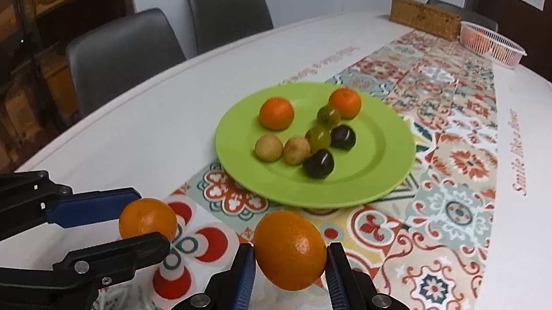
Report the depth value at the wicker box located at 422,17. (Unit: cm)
72.7

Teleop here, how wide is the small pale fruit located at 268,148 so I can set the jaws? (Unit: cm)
2.7

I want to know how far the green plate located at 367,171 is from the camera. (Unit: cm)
25.4

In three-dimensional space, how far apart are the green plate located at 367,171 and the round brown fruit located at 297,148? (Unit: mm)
72

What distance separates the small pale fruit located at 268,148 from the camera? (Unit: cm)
25.8

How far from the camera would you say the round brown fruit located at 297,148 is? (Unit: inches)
10.0

